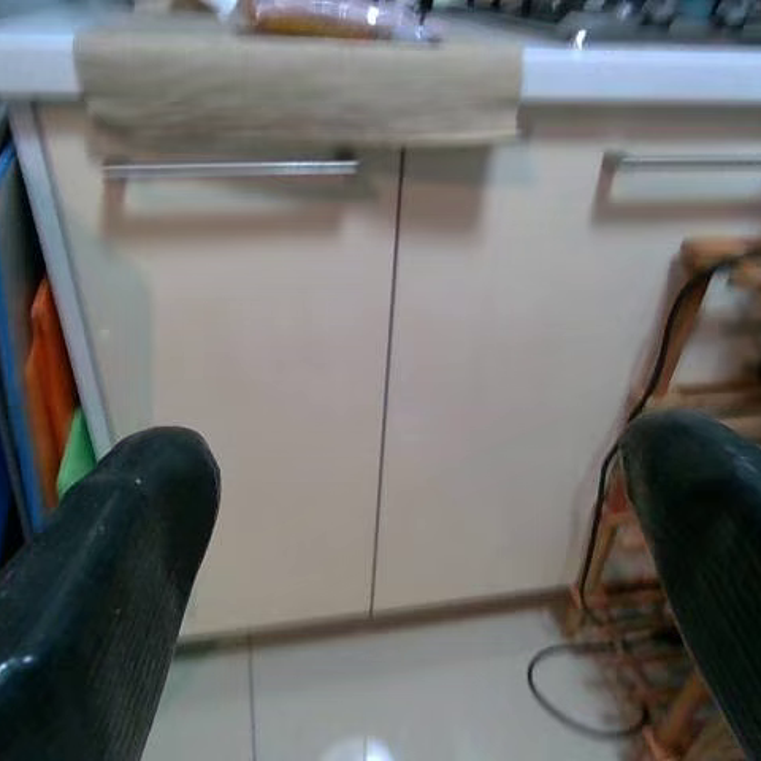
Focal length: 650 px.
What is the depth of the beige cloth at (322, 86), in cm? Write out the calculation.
Physical size ~ 31.6 cm
Edge pixels: (83, 86), (519, 86)
Apparent size = 519 - 83 = 436 px
Distance = focal length * physical size / apparent size = 650 * 31.6 / 436 = 47.1 cm
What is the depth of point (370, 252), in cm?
57.3
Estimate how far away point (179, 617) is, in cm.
8.8
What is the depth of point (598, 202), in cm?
58.1
